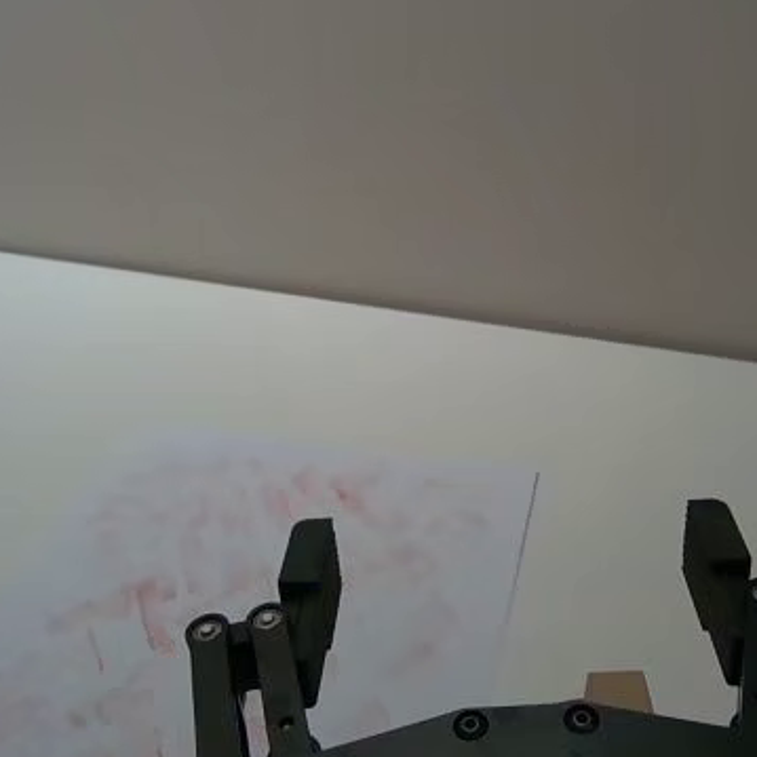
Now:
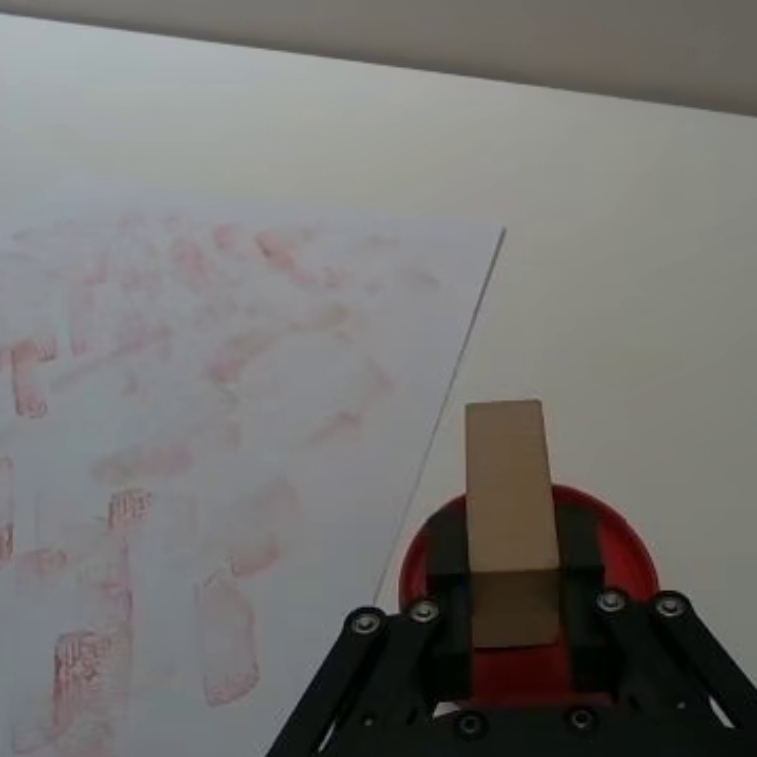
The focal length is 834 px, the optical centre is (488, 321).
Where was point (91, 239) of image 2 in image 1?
[190, 485]
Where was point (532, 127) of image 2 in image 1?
[549, 373]
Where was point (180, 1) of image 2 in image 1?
[243, 261]
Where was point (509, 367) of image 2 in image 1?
[553, 598]
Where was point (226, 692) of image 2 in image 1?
out of view
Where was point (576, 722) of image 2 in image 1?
on the gripper
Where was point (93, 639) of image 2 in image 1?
out of view
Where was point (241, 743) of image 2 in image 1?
out of view
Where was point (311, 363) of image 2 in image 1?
[389, 598]
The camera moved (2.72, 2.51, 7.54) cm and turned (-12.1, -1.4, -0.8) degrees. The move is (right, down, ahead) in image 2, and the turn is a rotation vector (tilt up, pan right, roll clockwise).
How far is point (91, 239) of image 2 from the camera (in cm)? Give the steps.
Same point in image 1: (190, 485)
Lens distortion: small
Without the rotation = (190, 485) rotated by (12.1, 1.4, 0.8) degrees = (217, 302)
Parallax in x = 217 − 91 = 126 px
Pixels from centre = 217 − 488 = -271 px
Depth = (focal length × move right − pixels from centre × move ahead) ÷ parallax = (834 × 2.72 − (-271) × 7.54) ÷ 126 = (2268.48 − (-2043.34)) ÷ 126 = 4311.82 ÷ 126 = 34.2 cm
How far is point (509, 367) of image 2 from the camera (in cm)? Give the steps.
Same point in image 1: (553, 598)
Lens distortion: small
Without the rotation = (553, 598) rotated by (12.1, 1.4, 0.8) degrees = (568, 414)
Parallax in x = 568 − 509 = 59 px
Pixels from centre = 568 − 488 = 80 px
Depth = (focal length × move right − pixels from centre × move ahead) ÷ parallax = (834 × 2.72 − 80 × 7.54) ÷ 59 = (2268.48 − 603.2) ÷ 59 = 1665.28 ÷ 59 = 28.2 cm
